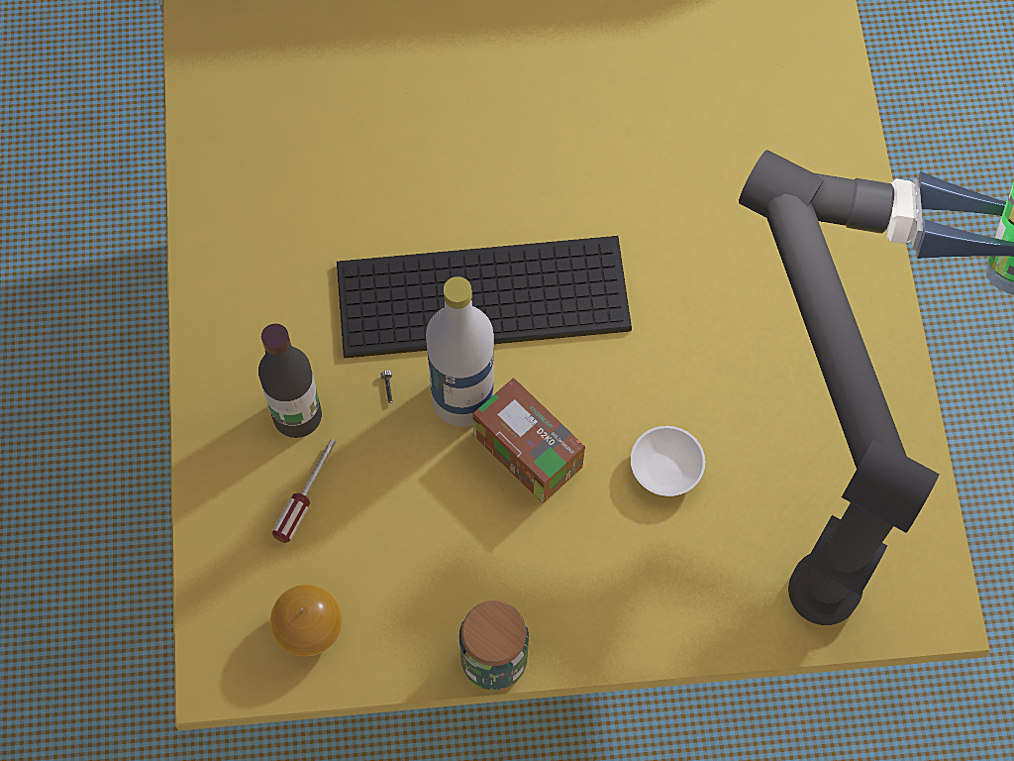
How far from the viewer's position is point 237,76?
229.8 centimetres

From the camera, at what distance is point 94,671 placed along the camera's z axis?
271.9cm

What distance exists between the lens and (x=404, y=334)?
6.998 ft

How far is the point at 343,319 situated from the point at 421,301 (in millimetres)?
100

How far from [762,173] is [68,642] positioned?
58.88 inches

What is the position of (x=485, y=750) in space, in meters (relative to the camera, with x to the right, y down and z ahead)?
(-0.033, 0.572, 2.673)

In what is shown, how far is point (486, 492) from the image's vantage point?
2.070m

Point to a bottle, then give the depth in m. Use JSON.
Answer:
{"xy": [288, 384], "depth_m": 1.960}

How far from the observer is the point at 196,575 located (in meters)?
2.028

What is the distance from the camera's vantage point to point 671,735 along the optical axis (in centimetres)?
268.4

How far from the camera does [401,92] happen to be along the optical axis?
229.0cm

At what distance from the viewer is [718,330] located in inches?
84.87

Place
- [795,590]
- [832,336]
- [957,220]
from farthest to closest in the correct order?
1. [957,220]
2. [795,590]
3. [832,336]

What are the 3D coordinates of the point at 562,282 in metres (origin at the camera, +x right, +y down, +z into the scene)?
(0.070, -0.122, 2.162)

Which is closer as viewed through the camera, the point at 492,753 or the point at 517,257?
the point at 517,257

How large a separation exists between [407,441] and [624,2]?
2.287 ft

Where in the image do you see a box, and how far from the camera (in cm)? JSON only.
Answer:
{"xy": [528, 440], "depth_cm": 201.9}

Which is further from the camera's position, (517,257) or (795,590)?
(517,257)

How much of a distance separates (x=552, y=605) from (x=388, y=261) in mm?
486
